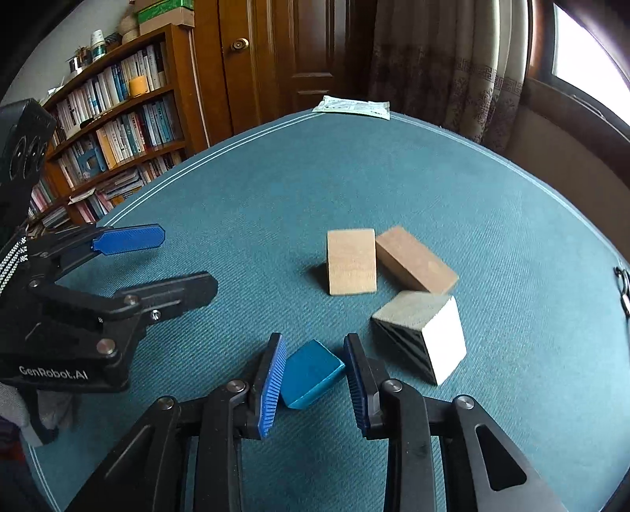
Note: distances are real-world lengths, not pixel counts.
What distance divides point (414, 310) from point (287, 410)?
8.4cm

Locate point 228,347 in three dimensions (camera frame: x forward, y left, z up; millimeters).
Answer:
(130, 51, -41)

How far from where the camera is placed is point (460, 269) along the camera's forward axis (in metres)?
0.159

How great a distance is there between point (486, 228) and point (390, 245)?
0.390 feet

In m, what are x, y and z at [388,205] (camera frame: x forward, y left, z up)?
(0.202, -0.063, 0.063)

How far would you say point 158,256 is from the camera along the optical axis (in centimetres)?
17.5

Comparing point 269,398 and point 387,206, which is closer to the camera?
point 269,398

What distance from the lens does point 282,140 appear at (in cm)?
30.1

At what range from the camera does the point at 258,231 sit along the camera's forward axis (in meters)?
0.186

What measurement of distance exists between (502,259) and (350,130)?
0.916 ft

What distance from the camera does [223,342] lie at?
13.2cm

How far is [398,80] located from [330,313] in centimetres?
96.0

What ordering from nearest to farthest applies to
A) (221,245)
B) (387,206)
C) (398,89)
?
(221,245)
(387,206)
(398,89)

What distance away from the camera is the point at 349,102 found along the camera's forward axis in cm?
40.8

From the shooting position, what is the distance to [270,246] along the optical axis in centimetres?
17.6

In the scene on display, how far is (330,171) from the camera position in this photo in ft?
0.784

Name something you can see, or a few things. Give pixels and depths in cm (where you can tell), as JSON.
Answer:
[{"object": "light wooden wedge", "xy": [351, 262], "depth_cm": 14.6}, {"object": "bookshelf", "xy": [110, 130]}, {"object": "blue triangular block", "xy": [311, 374], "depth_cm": 10.6}, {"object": "brown rectangular block", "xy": [415, 260], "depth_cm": 14.6}]

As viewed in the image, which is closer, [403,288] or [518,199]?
[403,288]
